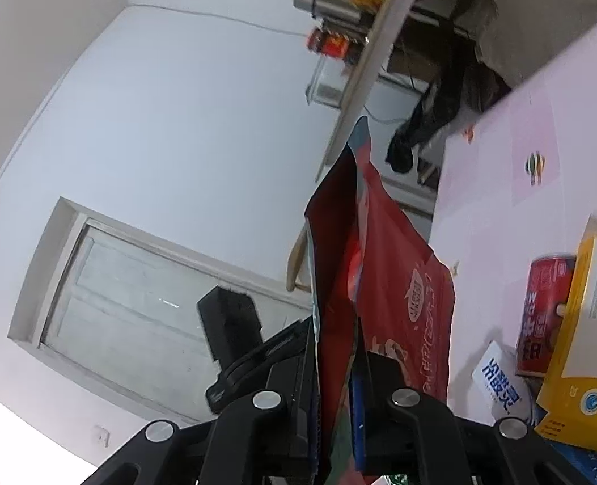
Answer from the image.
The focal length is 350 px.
white packet (x, y): x=503, y=386
measured distance the surface at x=492, y=304 to the surface at x=96, y=388: 1.81 m
depth at the surface at x=241, y=53: 2.08 m
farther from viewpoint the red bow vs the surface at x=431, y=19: not in view
